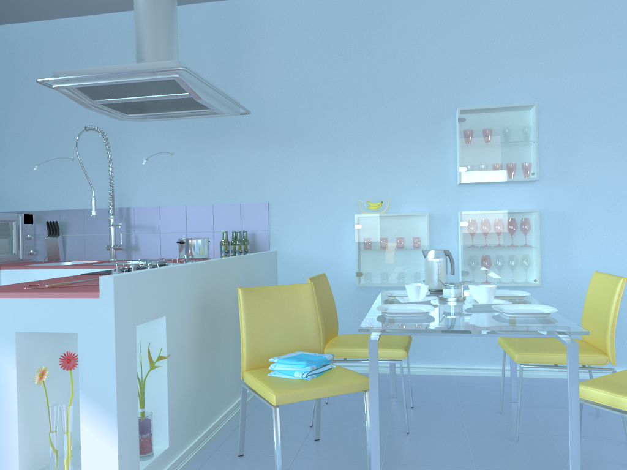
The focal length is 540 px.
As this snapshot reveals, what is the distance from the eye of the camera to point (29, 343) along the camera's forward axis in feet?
5.99

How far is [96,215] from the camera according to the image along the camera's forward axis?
11.9 ft

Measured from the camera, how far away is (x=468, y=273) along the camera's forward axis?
3231 mm

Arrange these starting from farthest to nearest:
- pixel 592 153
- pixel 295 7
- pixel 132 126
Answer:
pixel 132 126
pixel 295 7
pixel 592 153

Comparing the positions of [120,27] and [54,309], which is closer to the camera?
[54,309]

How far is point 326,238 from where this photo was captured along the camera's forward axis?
3561 mm

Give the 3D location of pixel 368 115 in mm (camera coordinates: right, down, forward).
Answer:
(357, -767, 3499)

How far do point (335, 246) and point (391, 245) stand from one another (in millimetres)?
406

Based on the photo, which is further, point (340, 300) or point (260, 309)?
point (340, 300)

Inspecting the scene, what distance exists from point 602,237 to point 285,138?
6.74 feet

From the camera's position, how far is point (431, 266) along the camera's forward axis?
9.14ft

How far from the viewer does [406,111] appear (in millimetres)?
3451

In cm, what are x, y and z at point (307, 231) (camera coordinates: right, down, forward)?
(-4, -3, 359)

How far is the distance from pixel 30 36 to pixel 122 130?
1.02m

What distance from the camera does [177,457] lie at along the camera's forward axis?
2100 millimetres

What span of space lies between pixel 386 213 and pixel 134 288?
1.86m

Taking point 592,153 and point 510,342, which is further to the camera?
point 592,153

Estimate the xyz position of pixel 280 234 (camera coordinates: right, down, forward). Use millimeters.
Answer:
(-223, -2, 3622)

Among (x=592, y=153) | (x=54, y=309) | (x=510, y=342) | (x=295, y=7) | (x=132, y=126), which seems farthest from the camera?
(x=132, y=126)

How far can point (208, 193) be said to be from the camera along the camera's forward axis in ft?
12.2

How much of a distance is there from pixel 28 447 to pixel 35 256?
8.12 feet

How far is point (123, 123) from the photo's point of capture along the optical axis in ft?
12.6

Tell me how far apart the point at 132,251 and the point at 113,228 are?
0.71ft
